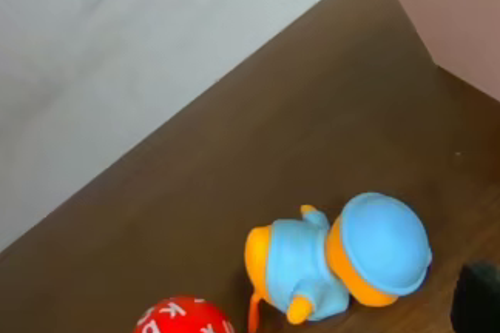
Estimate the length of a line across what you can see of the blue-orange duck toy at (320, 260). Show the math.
Physical span: about 10.1 cm
Edges: (249, 275), (426, 238)
Span in the image = sqrt((426 - 249)^2 + (275 - 238)^2) = 181 px
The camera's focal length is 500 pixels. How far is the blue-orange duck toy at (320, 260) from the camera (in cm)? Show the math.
Depth = focal length * physical span / span in the image = 500 * 10.1 / 181 = 27.9 cm
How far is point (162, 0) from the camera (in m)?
0.589
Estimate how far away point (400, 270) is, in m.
0.247
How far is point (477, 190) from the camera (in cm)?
28.6
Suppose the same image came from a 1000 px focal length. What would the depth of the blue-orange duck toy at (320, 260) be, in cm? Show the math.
Depth = focal length * physical span / span in the image = 1000 * 10.1 / 181 = 55.8 cm
